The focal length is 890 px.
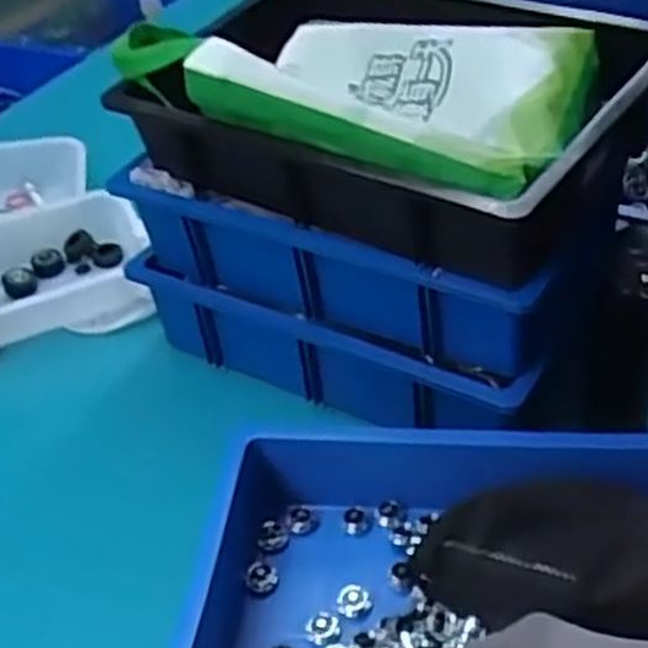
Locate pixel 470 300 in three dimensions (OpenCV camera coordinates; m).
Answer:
(0.118, -0.019, 0.714)

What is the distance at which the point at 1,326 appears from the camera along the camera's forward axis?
97.9 centimetres

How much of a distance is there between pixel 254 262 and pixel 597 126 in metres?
0.330

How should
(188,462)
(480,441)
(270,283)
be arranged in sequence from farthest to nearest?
1. (188,462)
2. (270,283)
3. (480,441)

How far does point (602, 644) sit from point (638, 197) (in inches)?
28.61

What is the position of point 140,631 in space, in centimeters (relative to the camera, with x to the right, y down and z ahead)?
(-18.9, 31.8, 92.9)

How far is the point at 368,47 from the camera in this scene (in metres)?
0.843

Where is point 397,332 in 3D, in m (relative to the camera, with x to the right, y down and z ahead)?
(0.067, 0.008, 0.806)

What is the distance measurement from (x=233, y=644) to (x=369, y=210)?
362 millimetres

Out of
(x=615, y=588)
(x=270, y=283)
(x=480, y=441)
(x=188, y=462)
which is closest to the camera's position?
(x=615, y=588)

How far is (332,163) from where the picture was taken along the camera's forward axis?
0.705 meters

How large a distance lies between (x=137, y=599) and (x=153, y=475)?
0.130 m

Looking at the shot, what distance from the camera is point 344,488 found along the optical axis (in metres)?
0.789

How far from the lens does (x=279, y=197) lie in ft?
2.569

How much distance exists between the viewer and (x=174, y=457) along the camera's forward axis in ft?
3.209

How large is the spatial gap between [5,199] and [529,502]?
32.29 inches

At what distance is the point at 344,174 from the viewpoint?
0.701 meters

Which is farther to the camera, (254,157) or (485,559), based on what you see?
(254,157)

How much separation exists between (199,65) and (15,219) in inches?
18.02

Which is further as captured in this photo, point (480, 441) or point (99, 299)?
point (99, 299)

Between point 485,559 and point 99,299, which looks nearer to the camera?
point 485,559

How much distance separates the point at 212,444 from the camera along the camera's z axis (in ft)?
3.179

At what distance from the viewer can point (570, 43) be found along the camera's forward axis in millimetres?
783
